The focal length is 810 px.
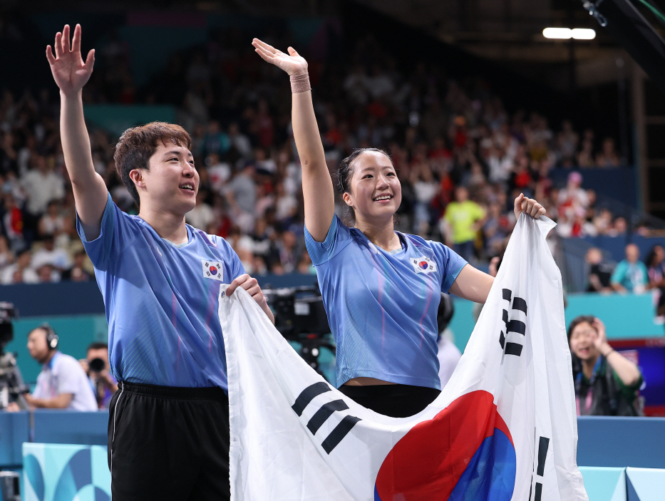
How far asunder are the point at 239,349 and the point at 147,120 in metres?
12.6

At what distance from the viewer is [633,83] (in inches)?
745

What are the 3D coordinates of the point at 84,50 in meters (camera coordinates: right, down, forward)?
(-4.72, -3.81, 15.38)

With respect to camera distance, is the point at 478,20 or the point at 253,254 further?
the point at 478,20

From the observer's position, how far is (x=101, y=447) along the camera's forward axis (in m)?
4.45

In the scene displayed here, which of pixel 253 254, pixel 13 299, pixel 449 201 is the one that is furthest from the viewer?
pixel 449 201

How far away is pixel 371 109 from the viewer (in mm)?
16406

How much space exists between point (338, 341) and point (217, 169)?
1046 cm

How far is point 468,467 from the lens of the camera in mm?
2721

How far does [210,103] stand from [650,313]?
900cm

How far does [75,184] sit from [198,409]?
0.82m

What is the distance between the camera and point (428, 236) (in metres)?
12.6

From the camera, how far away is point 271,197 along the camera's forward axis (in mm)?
12836

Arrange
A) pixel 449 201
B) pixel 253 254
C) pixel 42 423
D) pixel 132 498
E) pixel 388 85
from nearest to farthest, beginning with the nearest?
pixel 132 498
pixel 42 423
pixel 253 254
pixel 449 201
pixel 388 85

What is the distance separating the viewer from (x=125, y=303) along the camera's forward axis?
262 centimetres

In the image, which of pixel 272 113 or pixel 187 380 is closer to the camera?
pixel 187 380

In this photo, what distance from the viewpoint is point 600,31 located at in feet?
62.5

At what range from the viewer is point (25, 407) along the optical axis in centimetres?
560

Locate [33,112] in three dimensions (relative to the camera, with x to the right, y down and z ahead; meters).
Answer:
(-5.00, -2.32, 13.52)

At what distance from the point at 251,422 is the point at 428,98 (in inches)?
598

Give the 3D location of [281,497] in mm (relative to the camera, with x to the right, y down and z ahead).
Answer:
(-164, 788, 2582)

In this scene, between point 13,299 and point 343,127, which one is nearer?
point 13,299

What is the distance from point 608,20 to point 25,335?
6900 mm
